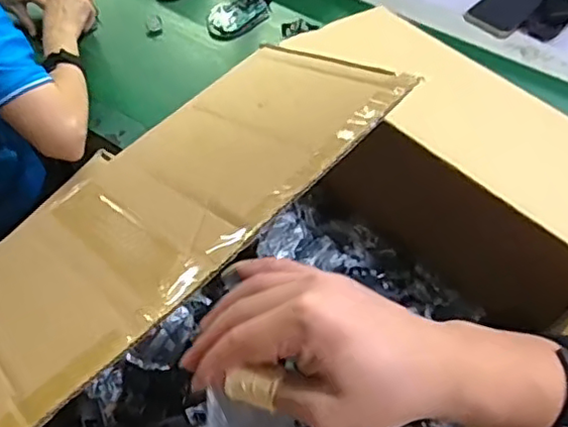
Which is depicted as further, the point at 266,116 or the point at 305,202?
the point at 305,202

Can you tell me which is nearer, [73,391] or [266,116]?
[73,391]

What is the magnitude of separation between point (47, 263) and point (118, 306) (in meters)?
0.081

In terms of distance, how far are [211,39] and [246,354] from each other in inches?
29.04

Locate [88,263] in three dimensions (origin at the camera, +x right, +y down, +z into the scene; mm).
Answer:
(-142, 36, 423)

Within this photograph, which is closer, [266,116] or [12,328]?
[12,328]

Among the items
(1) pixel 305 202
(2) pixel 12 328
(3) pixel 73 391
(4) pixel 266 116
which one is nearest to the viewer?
(3) pixel 73 391

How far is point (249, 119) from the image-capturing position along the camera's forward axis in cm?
50.7

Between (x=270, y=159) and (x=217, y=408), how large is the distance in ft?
0.644

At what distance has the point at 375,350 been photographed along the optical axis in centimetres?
31.2

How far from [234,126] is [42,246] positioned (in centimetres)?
18.2

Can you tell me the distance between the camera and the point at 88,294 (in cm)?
40.1

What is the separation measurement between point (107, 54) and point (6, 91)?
277mm

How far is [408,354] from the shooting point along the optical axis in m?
0.319

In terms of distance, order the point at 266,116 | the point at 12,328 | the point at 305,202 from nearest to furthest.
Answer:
the point at 12,328
the point at 266,116
the point at 305,202

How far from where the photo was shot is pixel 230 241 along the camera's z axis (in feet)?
1.353

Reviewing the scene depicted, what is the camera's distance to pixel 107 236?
0.439m

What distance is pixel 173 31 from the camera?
97.1 cm

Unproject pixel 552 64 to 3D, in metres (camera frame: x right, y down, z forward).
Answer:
(0.376, -0.214, 0.953)

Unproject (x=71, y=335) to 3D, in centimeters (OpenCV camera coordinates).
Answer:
(-13.9, 7.9, 38.1)

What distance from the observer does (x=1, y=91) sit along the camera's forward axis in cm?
67.8

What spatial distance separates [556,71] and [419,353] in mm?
754

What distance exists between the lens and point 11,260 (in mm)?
443
